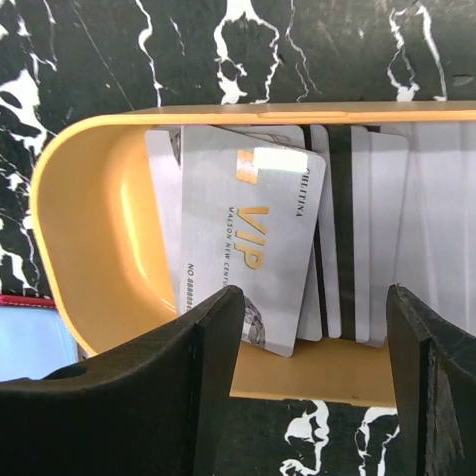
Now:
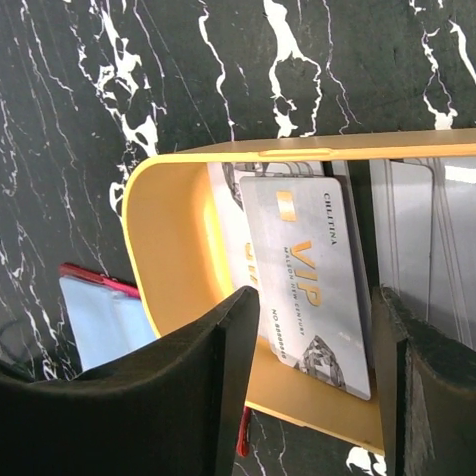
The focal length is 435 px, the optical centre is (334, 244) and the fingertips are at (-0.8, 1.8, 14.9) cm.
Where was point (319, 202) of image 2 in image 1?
[295, 169]
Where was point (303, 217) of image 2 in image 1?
[269, 184]
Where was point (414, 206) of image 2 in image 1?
[390, 171]
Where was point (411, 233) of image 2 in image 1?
[384, 197]
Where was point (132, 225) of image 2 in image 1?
[41, 203]
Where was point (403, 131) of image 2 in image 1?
[366, 101]
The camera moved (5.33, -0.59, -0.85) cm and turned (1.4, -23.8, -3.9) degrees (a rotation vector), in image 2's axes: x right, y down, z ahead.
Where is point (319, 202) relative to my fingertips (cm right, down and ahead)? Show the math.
Same point in image 1: (295, 169)
Lens distortion: small
Corrected for the turn = (295, 169) rotated by (-1.4, 23.8, 3.9) degrees = (486, 180)
Shift in x = 486 - 319 = 167 px
Pixels from centre = 486 - 334 = 152 px
Depth = (focal length · move right - pixels from centre · move ahead) / shift = (435 · 5.33 - 152 · (-0.85)) / 167 = (2318.55 - (-129.2)) / 167 = 2447.75 / 167 = 14.7 cm
Right of the camera = (x - centre x) · depth / focal length = (319 - 334) · 14.7 / 435 = -0.5 cm
Down from the camera = (y - centre y) · depth / focal length = (202 - 244) · 14.7 / 435 = -1.4 cm
Offset = (right, down, depth) - fingertips = (-0.5, -1.4, 14.7) - (-0.8, 1.8, 14.9) = (0.3, -3.2, -0.2) cm
Between the fingers? no
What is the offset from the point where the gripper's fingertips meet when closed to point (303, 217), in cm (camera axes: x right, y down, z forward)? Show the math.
Same point in image 1: (269, 184)
Lens distortion: small
Corrected for the turn = (269, 184) rotated by (-1.4, 23.8, 3.9) degrees = (457, 195)
Shift in x = 457 - 303 = 154 px
Pixels from centre = 457 - 334 = 123 px
Depth = (focal length · move right - pixels from centre · move ahead) / shift = (435 · 5.33 - 123 · (-0.85)) / 154 = (2318.55 - (-104.55)) / 154 = 2423.1 / 154 = 15.7 cm
Right of the camera = (x - centre x) · depth / focal length = (303 - 334) · 15.7 / 435 = -1.1 cm
Down from the camera = (y - centre y) · depth / focal length = (217 - 244) · 15.7 / 435 = -1.0 cm
Offset = (right, down, depth) - fingertips = (-1.1, -1.0, 15.7) - (-0.8, 1.8, 14.9) = (-0.3, -2.8, 0.8) cm
Between the fingers? no
